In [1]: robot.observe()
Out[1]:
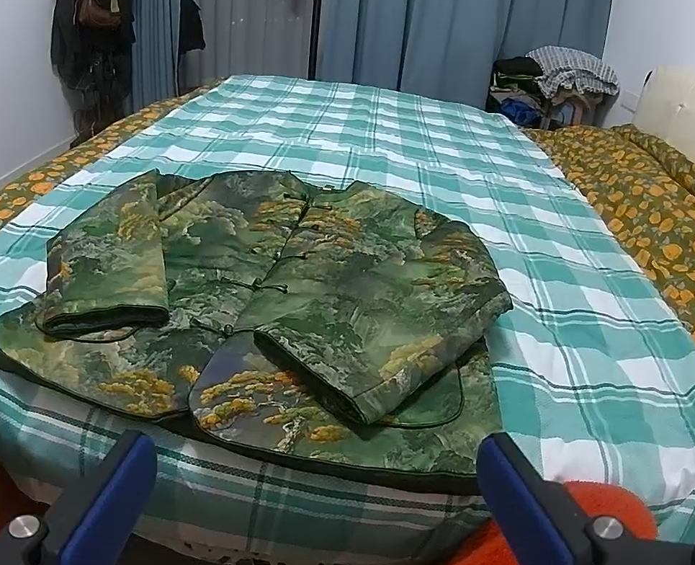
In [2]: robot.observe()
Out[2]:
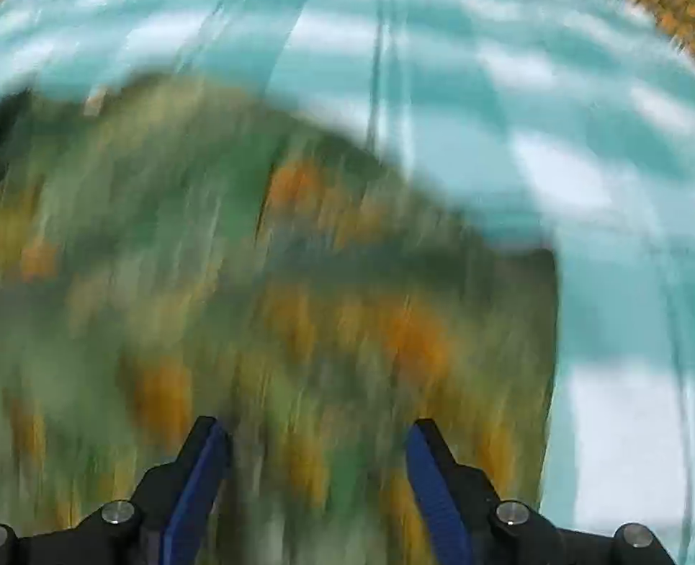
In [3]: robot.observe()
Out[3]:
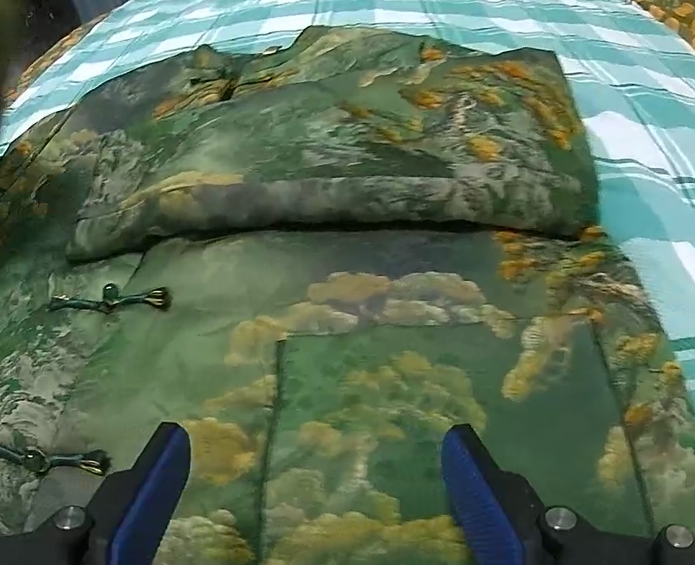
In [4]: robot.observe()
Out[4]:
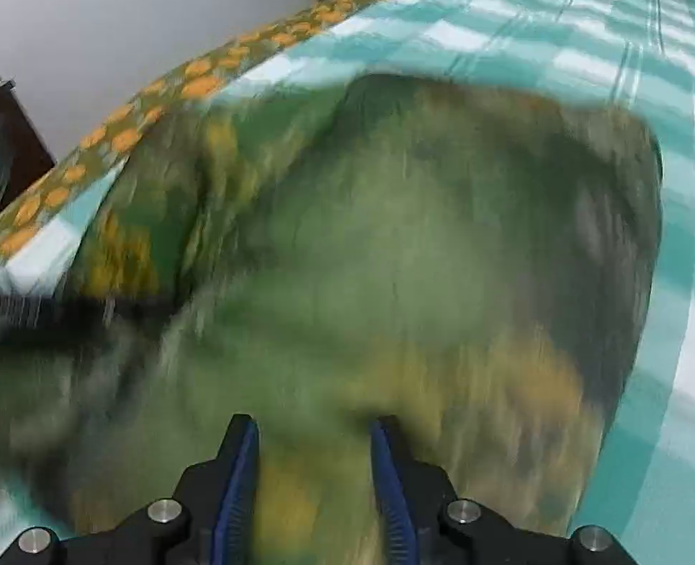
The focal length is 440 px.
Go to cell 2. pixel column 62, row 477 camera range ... 12 cm.
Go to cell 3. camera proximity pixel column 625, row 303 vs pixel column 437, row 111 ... Pixel column 625, row 303.
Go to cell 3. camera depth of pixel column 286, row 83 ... 37 cm.
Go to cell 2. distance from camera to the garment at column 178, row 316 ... 16 cm.
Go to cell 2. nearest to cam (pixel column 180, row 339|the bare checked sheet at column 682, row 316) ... Pixel column 180, row 339.
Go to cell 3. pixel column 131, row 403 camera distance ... 16 cm.
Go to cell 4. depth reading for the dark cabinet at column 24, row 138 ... 93 cm.
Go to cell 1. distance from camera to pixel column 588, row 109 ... 223 cm.
